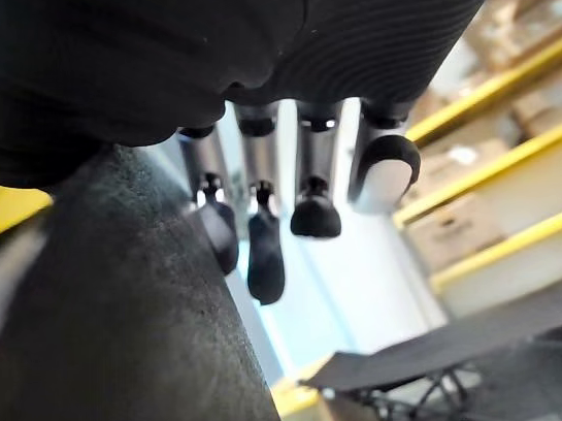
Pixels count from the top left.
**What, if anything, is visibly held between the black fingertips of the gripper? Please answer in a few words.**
Nothing visible

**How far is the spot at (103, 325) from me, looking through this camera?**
Around 58 millimetres

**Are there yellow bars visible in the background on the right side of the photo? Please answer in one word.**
Yes

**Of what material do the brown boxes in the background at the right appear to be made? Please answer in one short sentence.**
The boxes appear to be made of cardboard.

